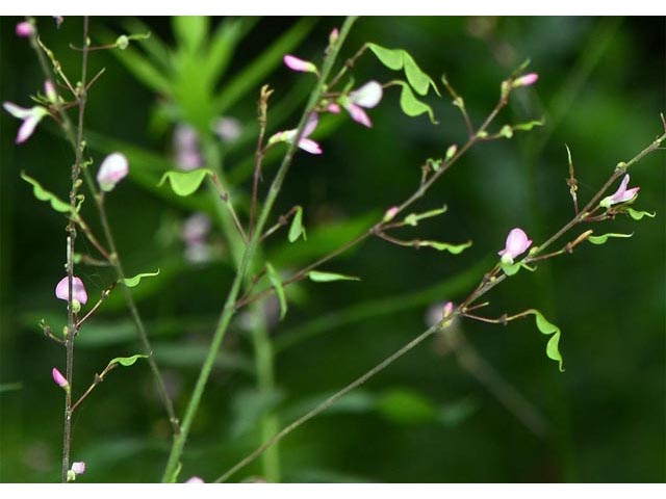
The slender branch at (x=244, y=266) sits 0.299 m from the camera.
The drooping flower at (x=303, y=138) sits 0.309 m from the camera.
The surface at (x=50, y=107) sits 0.297 m from the camera.
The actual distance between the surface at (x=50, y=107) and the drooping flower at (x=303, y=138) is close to 0.051 m.
